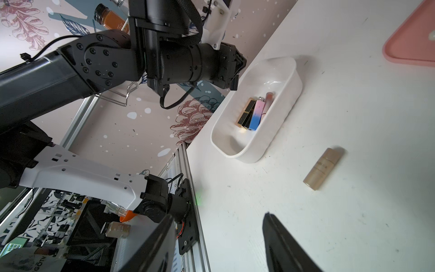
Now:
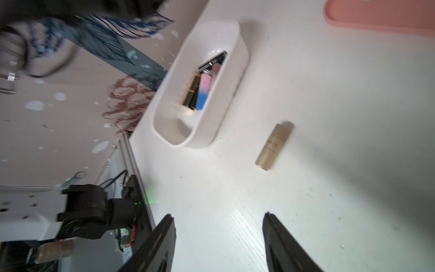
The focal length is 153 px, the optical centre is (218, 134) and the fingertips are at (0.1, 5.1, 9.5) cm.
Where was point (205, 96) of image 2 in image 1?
[259, 118]
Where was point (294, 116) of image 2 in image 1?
[347, 143]
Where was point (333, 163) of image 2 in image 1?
[391, 192]
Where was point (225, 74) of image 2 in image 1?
[279, 101]
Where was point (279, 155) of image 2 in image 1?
[328, 177]
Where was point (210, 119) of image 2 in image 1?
[262, 138]
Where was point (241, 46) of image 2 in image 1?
[295, 78]
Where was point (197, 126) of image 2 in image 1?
[251, 142]
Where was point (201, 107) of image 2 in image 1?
[255, 127]
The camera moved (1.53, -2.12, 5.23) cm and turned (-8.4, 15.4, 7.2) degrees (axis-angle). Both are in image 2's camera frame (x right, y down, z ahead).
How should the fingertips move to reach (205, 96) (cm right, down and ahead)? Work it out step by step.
In image 1: (259, 118)
Lens distortion: small
Corrected for the turn = (259, 118) rotated by (8.4, -15.4, -7.2) degrees = (214, 93)
Disparity in x = 214 - 205 = 9 px, too small to triangulate
Depth by eye ~ 32.5 cm
Right of the camera ~ -2.6 cm
Down from the camera ~ -7.6 cm
From the fingertips = (right, down, depth) - fingertips = (-2.6, -7.6, 32.5) - (0.1, 5.1, 9.5) = (-2.7, -12.7, 23.0) cm
If I closed now, would that point be between the fingertips? no
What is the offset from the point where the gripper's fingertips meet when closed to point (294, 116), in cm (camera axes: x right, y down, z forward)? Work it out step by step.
In image 1: (347, 143)
Lens distortion: small
Corrected for the turn = (347, 143) rotated by (8.4, -15.4, -7.2) degrees = (288, 109)
Disparity in y = 109 - 116 = -7 px, too small to triangulate
Depth by eye ~ 22.4 cm
Right of the camera ~ 11.2 cm
Down from the camera ~ -2.4 cm
From the fingertips = (right, down, depth) - fingertips = (11.2, -2.4, 22.4) - (0.1, 5.1, 9.5) = (11.1, -7.5, 12.9) cm
If I closed now, would that point be between the fingertips? no
